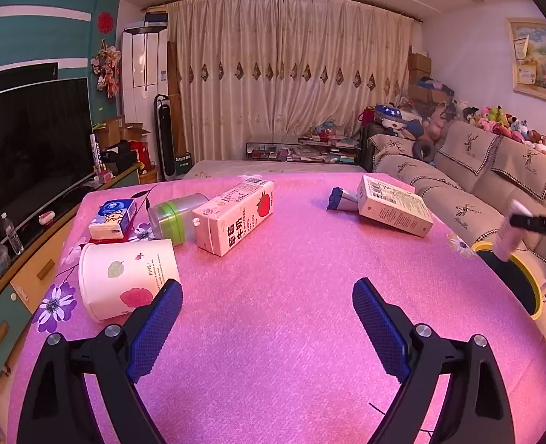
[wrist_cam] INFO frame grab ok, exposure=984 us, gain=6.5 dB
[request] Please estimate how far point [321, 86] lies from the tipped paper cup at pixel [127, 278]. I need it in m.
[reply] 2.77
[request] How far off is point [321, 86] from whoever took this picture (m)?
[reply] 2.31
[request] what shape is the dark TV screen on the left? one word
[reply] Rectangular
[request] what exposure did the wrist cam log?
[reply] The logged exposure was 984 us.
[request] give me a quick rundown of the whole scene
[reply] It's a living room with a table under a pink cover, holding a paper cup on its side, a clear container with a green band, a few cartons and some small items. Two black gripper fingers with blue pads reach in from the bottom. Behind the table there's a TV on the left, curtains at the back and a sofa with plush toys on the right.
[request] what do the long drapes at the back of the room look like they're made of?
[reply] They look like they're made of fabric.
